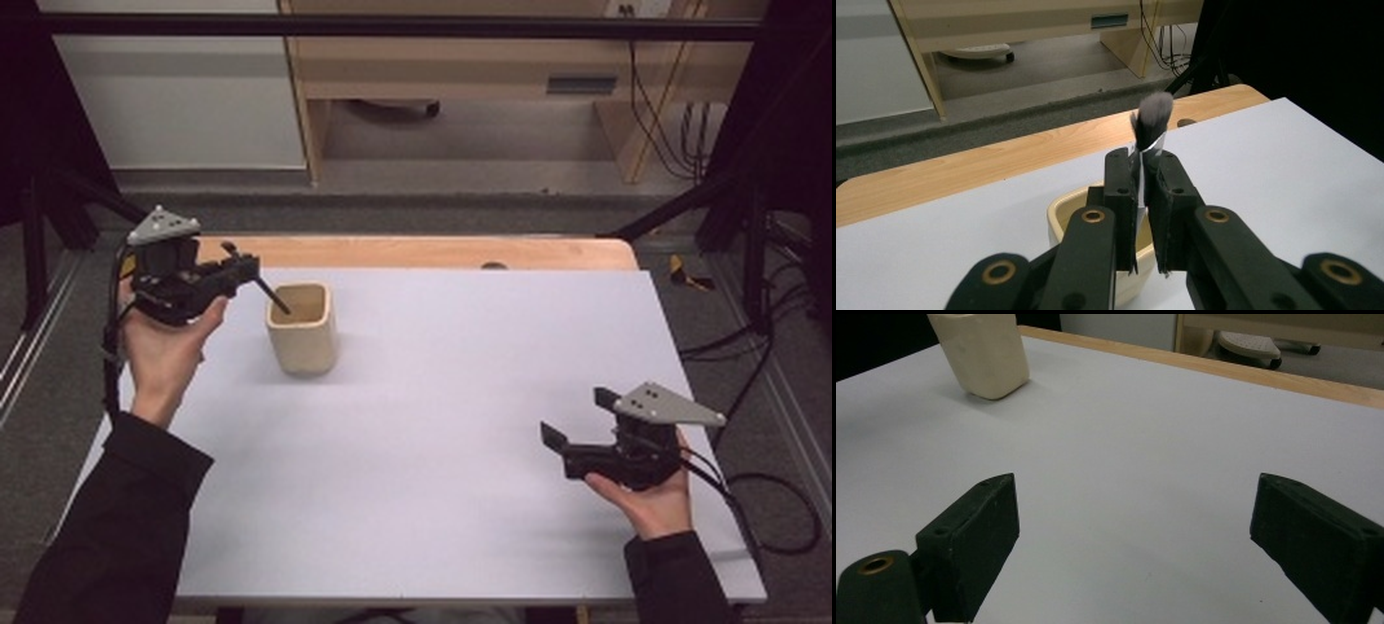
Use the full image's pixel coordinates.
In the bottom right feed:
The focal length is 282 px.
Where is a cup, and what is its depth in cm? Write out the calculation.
Location: (981, 353)
Edge pixels: (948, 361), (1021, 341)
Apparent size = √((1021 − 948)² + (361 − 341)²) = 76 px
Actual size ≈ 9.4 cm
Depth = focal length × actual size / apparent size = 282 × 9.4 / 76 = 34.9 cm
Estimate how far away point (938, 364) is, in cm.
49.2
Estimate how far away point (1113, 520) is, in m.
0.226
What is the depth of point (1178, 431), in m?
0.303
